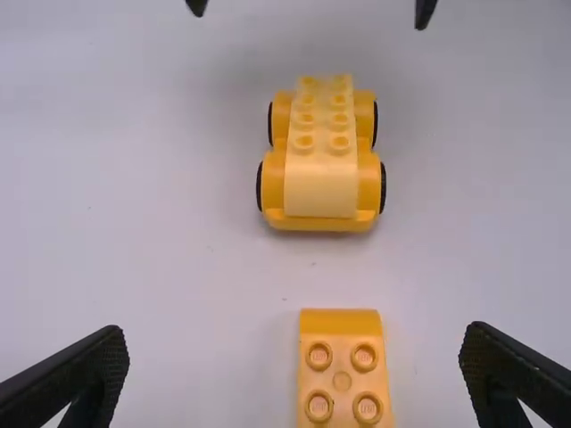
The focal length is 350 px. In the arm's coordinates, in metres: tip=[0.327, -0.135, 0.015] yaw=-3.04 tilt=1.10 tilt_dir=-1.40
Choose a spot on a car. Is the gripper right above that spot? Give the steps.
Car: at (321, 170)
Where the gripper would land: (307, 372)
Gap right in the image ≈ 0.011 m
Gap up in the image ≈ 0.076 m
Image right, in the arm's axes = (cos(yaw), sin(yaw)) = (cos(-3.04), sin(-3.04)) = (-0.995, -0.101)
Image up, in the arm's axes = (-sin(yaw), cos(yaw)) = (0.101, -0.995)
Move = gap right × image right + gap up × image up = 0.011 × (-0.995, -0.101) + 0.076 × (0.101, -0.995) = (-0.003, -0.077) m
Goal = tip + move = (0.327, -0.135) + (-0.003, -0.077) = (0.324, -0.212) m
Length of the move = √((-0.003)² + (-0.077)²) = 0.077 m
Lined up (within 0.02 m)? 0.077 ≥ 0.02, so no
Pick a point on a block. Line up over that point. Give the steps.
Block: at (343, 369)
Where the gripper would land: (307, 372)
Gap right in the image ≈ 0.013 m
Gap up in the image ≈ 0.001 m
Image right, in the arm's axes = (cos(yaw), sin(yaw)) = (cos(-3.04), sin(-3.04)) = (-0.995, -0.101)
Image up, in the arm's axes = (-sin(yaw), cos(yaw)) = (0.101, -0.995)
Move = gap right × image right + gap up × image up = 0.013 × (-0.995, -0.101) + 0.001 × (0.101, -0.995) = (-0.013, -0.002) m
Goal = tip + move = (0.327, -0.135) + (-0.013, -0.002) = (0.314, -0.137) m
Length of the move = √((-0.013)² + (-0.002)²) = 0.013 m
Lined up before moving (within 0.02 m)? 0.013 < 0.02, so yes
